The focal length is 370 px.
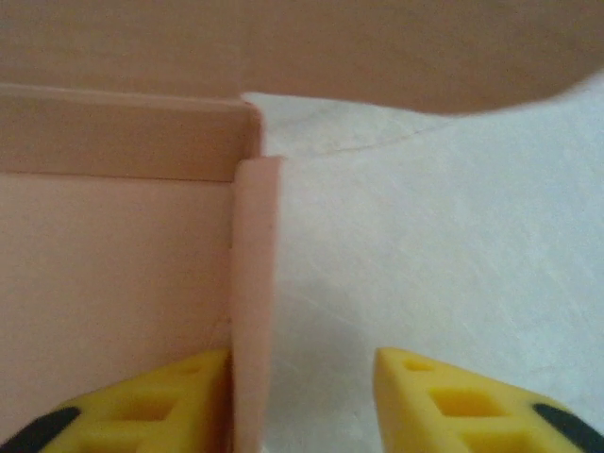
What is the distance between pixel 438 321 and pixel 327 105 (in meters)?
0.073

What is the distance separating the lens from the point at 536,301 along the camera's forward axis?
0.398 feet

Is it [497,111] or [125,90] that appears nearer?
[125,90]

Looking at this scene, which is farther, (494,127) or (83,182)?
(494,127)

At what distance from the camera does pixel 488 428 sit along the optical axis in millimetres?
57

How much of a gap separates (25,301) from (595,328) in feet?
0.570

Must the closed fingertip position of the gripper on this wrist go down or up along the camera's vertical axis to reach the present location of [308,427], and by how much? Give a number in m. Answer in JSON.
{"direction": "down", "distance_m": 0.021}

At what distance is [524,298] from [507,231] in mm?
23

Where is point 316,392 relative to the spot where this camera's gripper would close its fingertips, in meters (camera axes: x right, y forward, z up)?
(0.004, 0.012, -0.012)

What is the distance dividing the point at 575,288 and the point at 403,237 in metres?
0.067

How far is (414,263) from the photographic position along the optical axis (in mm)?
111

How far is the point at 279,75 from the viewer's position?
10.1 centimetres

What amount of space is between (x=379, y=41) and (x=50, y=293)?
0.111 meters

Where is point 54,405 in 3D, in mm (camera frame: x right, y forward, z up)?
(-59, 90, -43)

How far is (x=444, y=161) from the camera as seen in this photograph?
11.3 centimetres

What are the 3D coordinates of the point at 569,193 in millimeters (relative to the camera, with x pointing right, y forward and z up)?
(92, 124, 11)

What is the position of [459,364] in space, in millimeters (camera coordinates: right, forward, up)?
(50, 115, -43)

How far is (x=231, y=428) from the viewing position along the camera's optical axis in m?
0.091

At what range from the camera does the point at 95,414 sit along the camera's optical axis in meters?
0.062

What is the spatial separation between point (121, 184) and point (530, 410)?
98 millimetres

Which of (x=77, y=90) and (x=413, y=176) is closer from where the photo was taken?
(x=77, y=90)

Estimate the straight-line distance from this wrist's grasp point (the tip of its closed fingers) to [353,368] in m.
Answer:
0.021

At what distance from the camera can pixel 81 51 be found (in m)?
0.090

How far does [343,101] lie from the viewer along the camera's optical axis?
0.346ft

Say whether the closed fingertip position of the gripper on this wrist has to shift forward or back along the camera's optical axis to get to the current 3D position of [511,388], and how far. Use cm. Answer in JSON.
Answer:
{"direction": "back", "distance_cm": 2.4}
